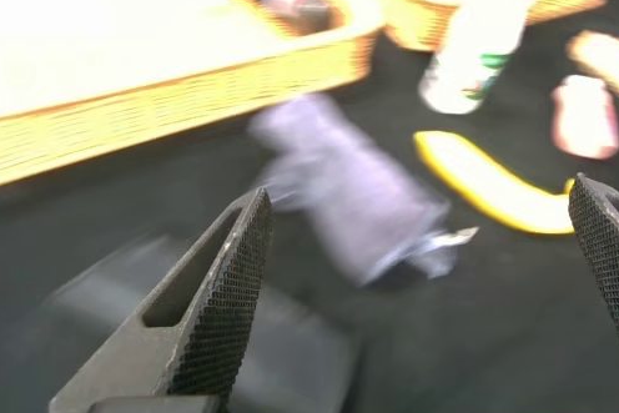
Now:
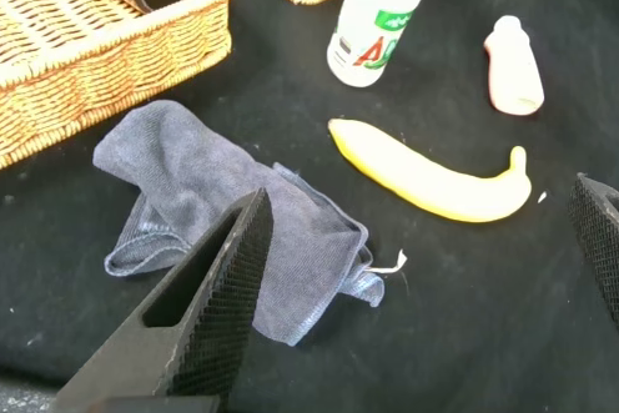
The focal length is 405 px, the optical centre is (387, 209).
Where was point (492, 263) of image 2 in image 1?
[545, 270]
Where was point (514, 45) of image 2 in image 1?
[589, 97]
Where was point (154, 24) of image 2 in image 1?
[314, 42]
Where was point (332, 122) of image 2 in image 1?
[424, 133]
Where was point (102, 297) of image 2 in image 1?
hidden
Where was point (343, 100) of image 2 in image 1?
[436, 121]
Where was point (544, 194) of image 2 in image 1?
hidden
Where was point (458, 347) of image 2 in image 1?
[504, 329]
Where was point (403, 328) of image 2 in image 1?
[457, 301]
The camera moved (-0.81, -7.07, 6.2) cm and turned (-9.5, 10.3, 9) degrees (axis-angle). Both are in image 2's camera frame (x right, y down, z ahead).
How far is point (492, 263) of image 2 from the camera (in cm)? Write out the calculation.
Same point in image 1: (545, 270)
Lens distortion: small
Without the rotation = (545, 270) rotated by (9.5, -10.3, -9) degrees = (467, 183)
Disparity in y = 183 - 263 = -80 px
Pixels from centre = 183 - 209 = -26 px
Depth = (focal length * move down - pixels from centre * move ahead) / disparity = (405 * (-7.07) - (-26) * 6.2) / (-80) = (-2863.35 - (-161.2)) / (-80) = -2702.15 / (-80) = 33.8 cm
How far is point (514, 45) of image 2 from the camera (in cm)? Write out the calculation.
Same point in image 1: (589, 97)
Lens distortion: small
Without the rotation = (589, 97) rotated by (9.5, -10.3, -9) degrees = (490, 6)
Disparity in y = 6 - 45 = -39 px
Pixels from centre = 6 - 209 = -203 px
Depth = (focal length * move down - pixels from centre * move ahead) / disparity = (405 * (-7.07) - (-203) * 6.2) / (-39) = (-2863.35 - (-1258.6)) / (-39) = -1604.75 / (-39) = 41.1 cm
